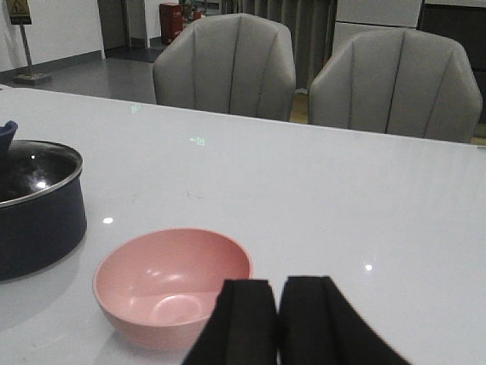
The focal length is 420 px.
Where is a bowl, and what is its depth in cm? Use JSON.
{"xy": [157, 286], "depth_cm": 40.7}
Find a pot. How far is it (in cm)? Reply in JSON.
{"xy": [42, 219], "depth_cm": 42.1}
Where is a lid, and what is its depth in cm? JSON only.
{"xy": [34, 168], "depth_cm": 49.3}
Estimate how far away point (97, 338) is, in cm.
37.4
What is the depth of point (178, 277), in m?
0.423
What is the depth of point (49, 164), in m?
0.502
